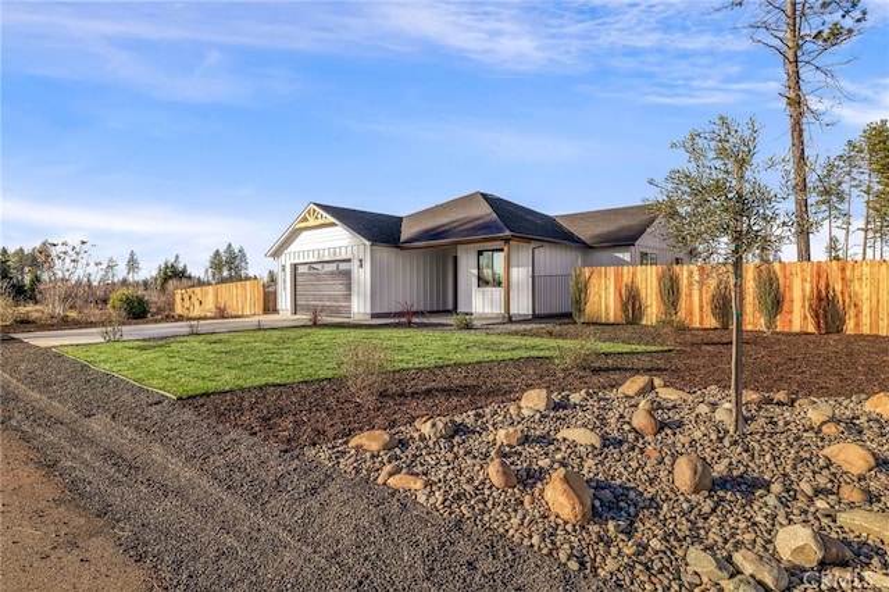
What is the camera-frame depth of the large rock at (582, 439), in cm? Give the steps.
Opposite edges: (558, 432), (602, 445)
Physical size parallel to the image plane ≈ 35.1 cm
Size in the image = √((602 - 558)² + (445 - 432)²) = 46 px
Focal length ≈ 520 px
Depth = focal length × physical size / size in the image = 520 × 35.1 / 46 = 396.8 cm
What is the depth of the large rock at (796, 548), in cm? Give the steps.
Opposite edges: (774, 545), (823, 545)
Physical size parallel to the image plane ≈ 24.4 cm
Size in the image = 823 - 774 = 49 px
Depth = focal length × physical size / size in the image = 520 × 24.4 / 49 = 258.9 cm
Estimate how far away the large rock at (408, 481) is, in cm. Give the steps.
Opposite edges: (386, 480), (426, 483)
Physical size parallel to the image plane ≈ 27.1 cm
Size in the image = √((426 - 386)² + (483 - 480)²) = 40 px
Depth = focal length × physical size / size in the image = 520 × 27.1 / 40 = 352.3 cm
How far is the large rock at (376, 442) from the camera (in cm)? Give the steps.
Opposite edges: (348, 441), (397, 441)
Physical size parallel to the image plane ≈ 39.3 cm
Size in the image = 397 - 348 = 49 px
Depth = focal length × physical size / size in the image = 520 × 39.3 / 49 = 417.1 cm
